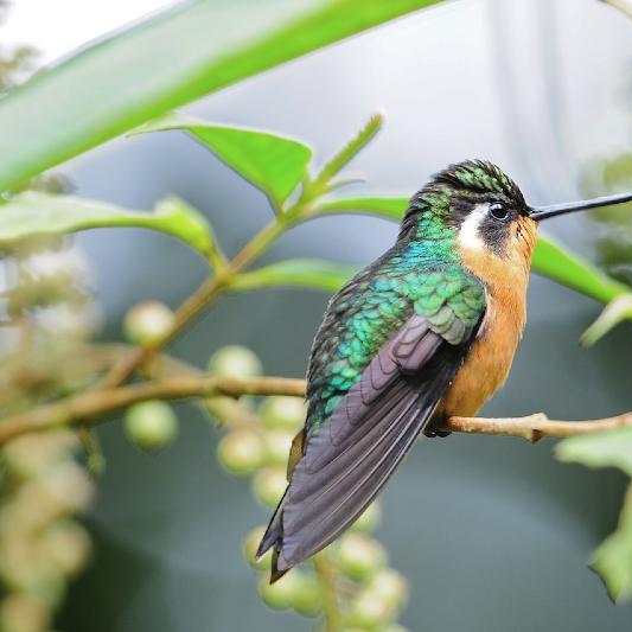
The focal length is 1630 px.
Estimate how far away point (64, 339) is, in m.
0.328
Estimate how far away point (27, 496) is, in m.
0.346
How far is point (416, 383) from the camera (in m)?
0.268
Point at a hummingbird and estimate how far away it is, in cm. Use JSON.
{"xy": [410, 349], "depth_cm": 27.7}
